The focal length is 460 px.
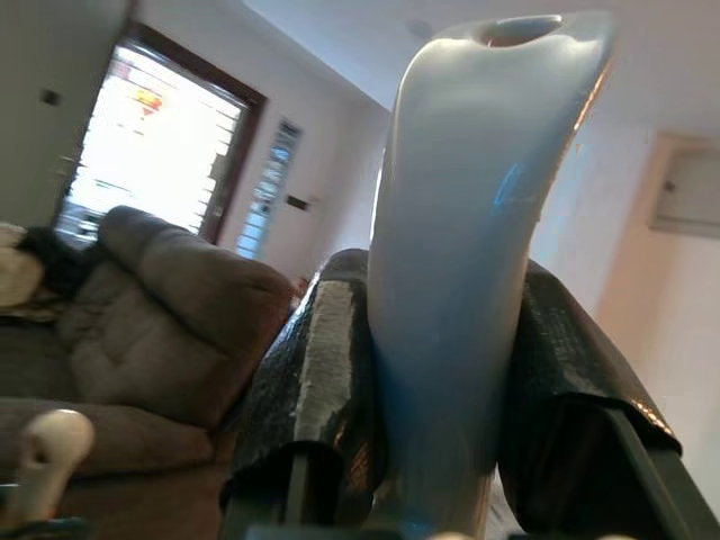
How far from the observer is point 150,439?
0.894 meters

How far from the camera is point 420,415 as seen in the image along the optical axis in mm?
65

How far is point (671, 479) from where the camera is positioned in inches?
3.17

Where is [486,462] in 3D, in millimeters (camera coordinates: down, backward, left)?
(30, -68, -19)

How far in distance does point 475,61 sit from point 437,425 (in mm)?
53

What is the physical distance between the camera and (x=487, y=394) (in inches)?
2.51

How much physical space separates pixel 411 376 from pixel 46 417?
237 millimetres

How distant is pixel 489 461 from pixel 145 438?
0.987m

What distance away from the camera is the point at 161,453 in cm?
88.2

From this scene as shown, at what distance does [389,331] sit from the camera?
63 millimetres

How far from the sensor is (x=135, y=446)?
86.6 centimetres

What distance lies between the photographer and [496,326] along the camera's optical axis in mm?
61

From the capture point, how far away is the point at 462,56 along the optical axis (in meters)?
0.067

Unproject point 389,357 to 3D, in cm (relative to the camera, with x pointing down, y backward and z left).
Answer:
(1.3, -6.3, -0.4)

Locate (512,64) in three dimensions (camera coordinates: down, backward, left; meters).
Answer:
(-0.029, -0.066, -0.022)
